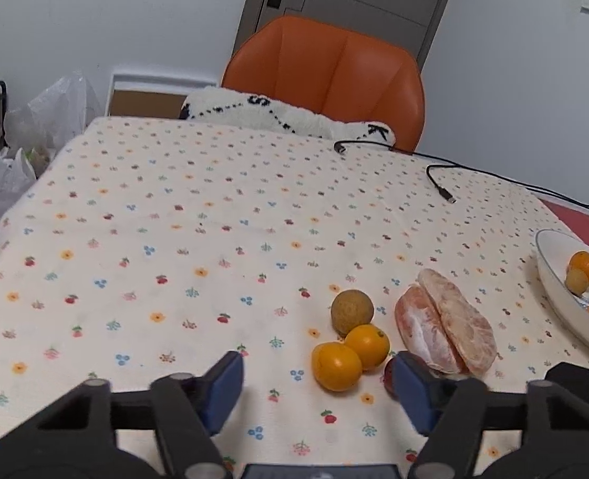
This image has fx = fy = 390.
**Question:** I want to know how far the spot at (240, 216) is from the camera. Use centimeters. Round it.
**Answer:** 31 centimeters

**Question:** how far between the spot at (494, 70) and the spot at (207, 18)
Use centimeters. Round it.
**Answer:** 116 centimeters

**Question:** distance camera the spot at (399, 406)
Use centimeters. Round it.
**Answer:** 19 centimeters

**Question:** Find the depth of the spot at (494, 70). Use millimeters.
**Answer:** 1273 millimeters

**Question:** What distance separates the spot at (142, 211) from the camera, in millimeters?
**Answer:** 282 millimeters

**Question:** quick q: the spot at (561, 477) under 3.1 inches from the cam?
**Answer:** yes

